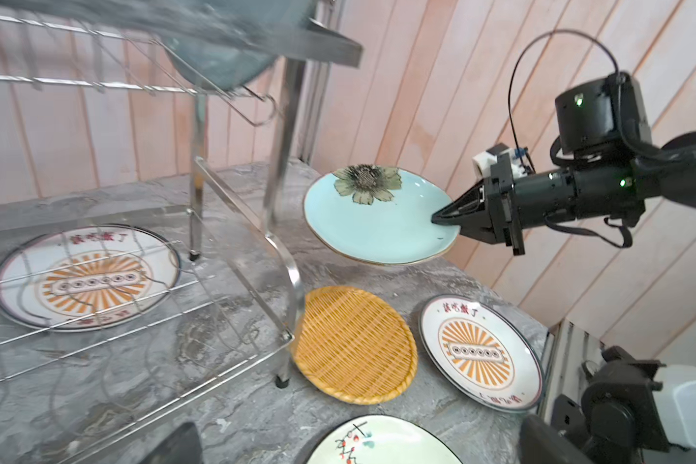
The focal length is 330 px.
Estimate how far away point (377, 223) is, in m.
0.435
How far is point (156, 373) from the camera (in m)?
0.348
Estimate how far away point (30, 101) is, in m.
0.454
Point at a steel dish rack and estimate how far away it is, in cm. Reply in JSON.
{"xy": [15, 401], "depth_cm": 29.3}
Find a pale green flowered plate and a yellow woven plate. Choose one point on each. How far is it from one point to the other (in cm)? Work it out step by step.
Pale green flowered plate: pixel (370, 206), depth ≈ 45.5 cm
Yellow woven plate: pixel (353, 347), depth ≈ 44.7 cm
Gap in the image plane ≈ 18.0 cm
Depth gap = 45.5 - 44.7 = 0.8 cm
Total distance = sqrt(gap in the image plane^2 + depth gap^2) = sqrt(18.0^2 + 0.8^2) = 18.0 cm
